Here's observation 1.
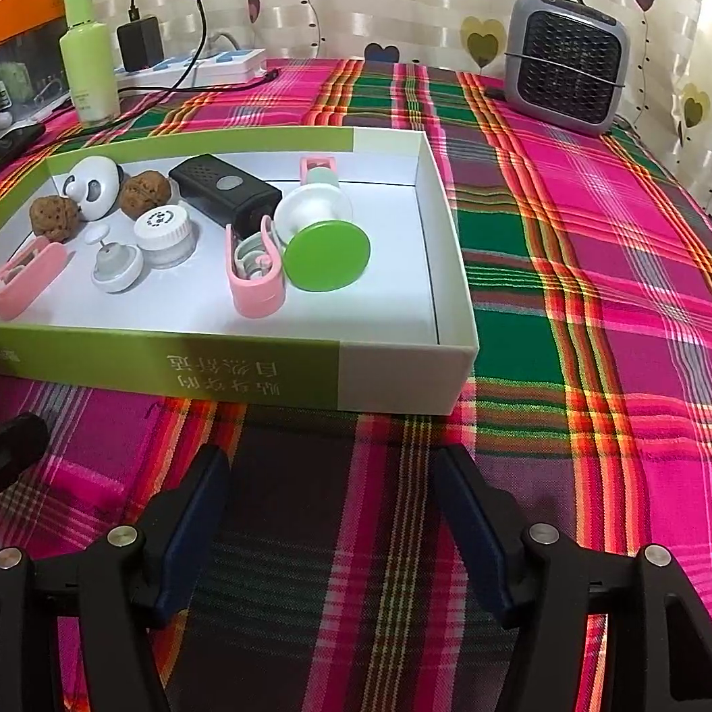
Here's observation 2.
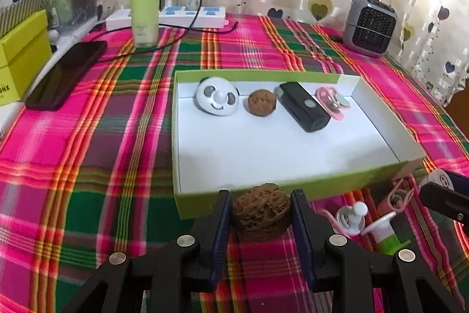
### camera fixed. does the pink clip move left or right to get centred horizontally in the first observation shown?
right

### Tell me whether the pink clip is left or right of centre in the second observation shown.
right

